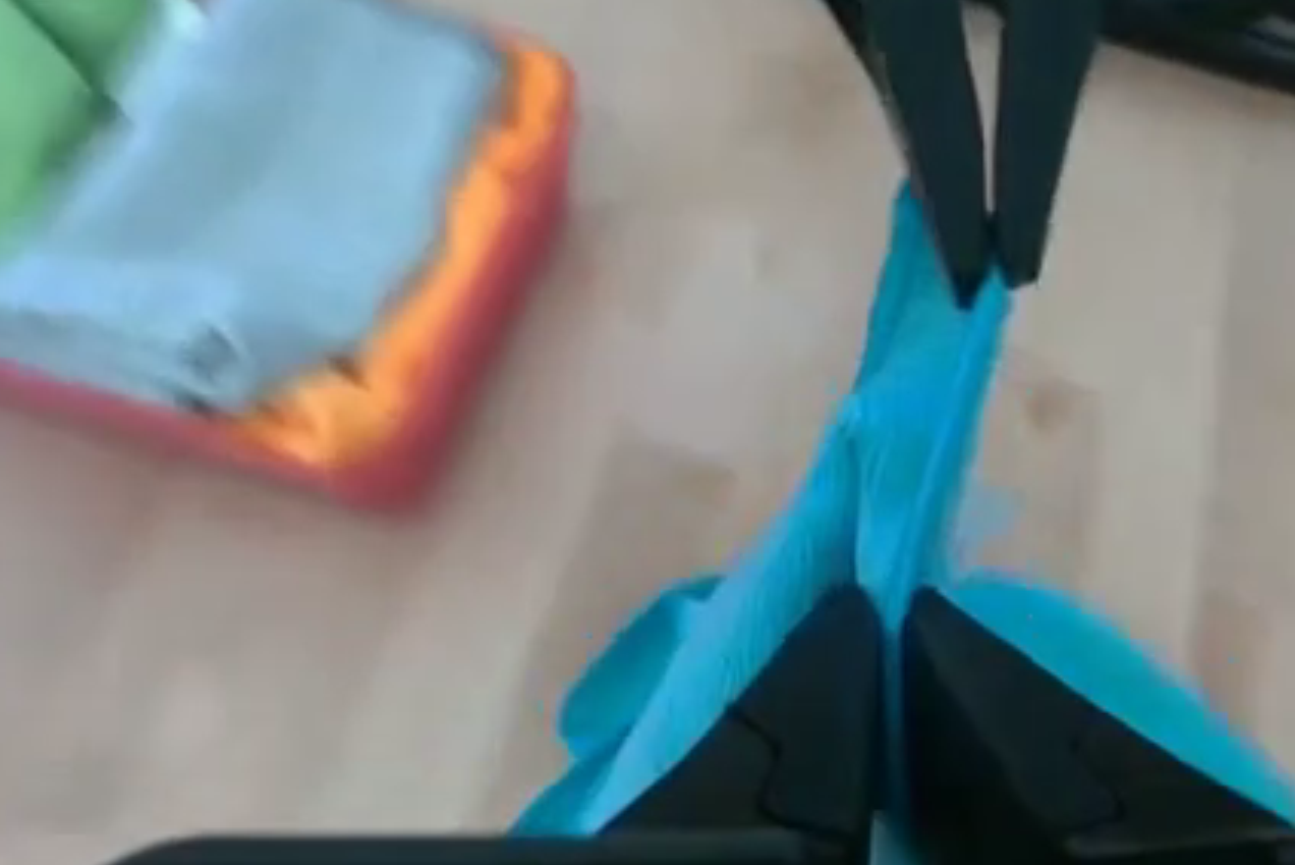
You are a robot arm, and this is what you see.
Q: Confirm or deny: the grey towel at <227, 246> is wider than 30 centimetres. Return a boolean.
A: false
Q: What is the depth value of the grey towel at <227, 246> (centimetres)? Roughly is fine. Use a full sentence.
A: The distance between the lens and the grey towel at <227, 246> is 32 centimetres.
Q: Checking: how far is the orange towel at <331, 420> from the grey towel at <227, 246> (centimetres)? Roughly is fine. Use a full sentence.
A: The distance separating the orange towel at <331, 420> and the grey towel at <227, 246> is roughly 8 centimetres.
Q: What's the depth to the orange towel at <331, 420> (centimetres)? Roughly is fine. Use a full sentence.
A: Relative to the camera, the orange towel at <331, 420> sits at a depth of 30 centimetres.
